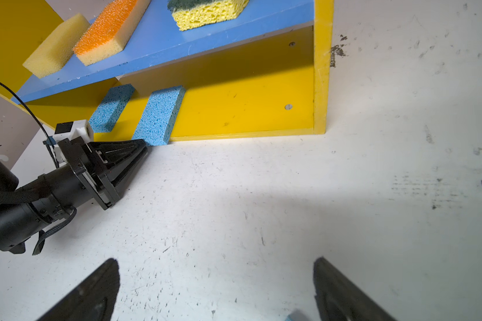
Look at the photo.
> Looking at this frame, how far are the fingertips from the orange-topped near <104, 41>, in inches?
10.2
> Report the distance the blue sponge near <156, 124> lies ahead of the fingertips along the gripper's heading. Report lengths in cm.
26.6
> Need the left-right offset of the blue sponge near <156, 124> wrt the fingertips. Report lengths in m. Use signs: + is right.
-0.107
